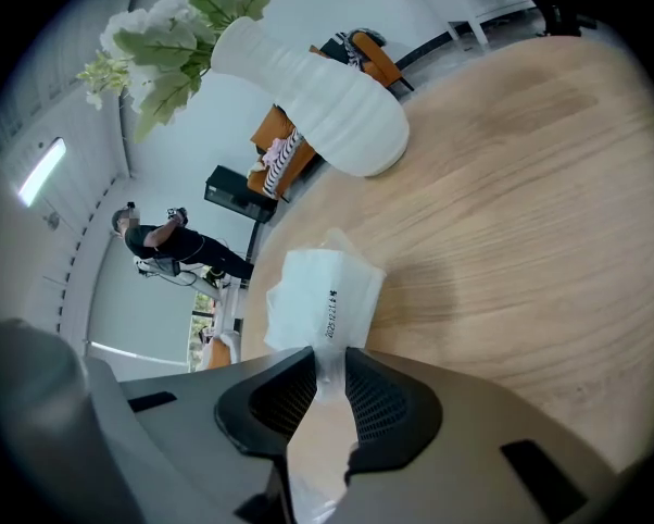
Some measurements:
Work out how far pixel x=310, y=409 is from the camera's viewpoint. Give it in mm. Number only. 159
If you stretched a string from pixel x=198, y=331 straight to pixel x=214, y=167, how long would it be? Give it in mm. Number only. 2527
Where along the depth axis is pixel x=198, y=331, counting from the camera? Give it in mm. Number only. 2150
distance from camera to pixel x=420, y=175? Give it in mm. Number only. 133
